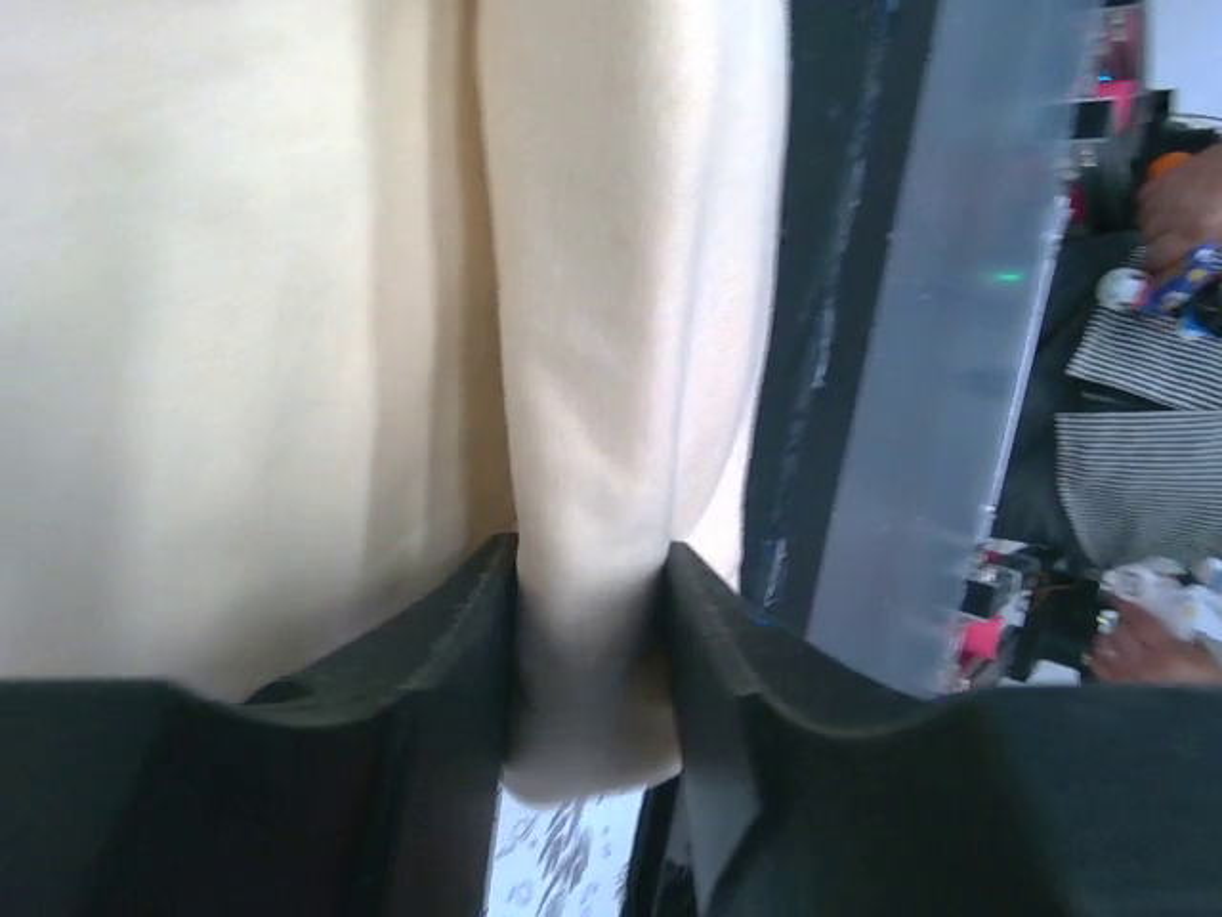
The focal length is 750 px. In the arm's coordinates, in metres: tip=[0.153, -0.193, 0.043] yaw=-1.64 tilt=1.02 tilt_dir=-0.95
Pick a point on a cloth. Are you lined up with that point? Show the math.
Cloth: at (379, 285)
Going straight down, the gripper lands at: (492, 523)
Offset right in the picture ≈ -0.026 m
Offset up in the picture ≈ 0.053 m
Picture right, in the arm's axes = (cos(yaw), sin(yaw)) = (cos(-1.64), sin(-1.64)) = (-0.069, -0.998)
Picture up, in the arm's axes = (-sin(yaw), cos(yaw)) = (0.998, -0.069)
Move = offset right × picture right + offset up × picture up = -0.026 × (-0.069, -0.998) + 0.053 × (0.998, -0.069) = (0.055, 0.022) m
New position = tip + move = (0.153, -0.193) + (0.055, 0.022) = (0.208, -0.171) m
Distance to move = √(0.055² + 0.022²) = 0.059 m
Lined up (within 0.02 m)? 0.059 ≥ 0.02, so no
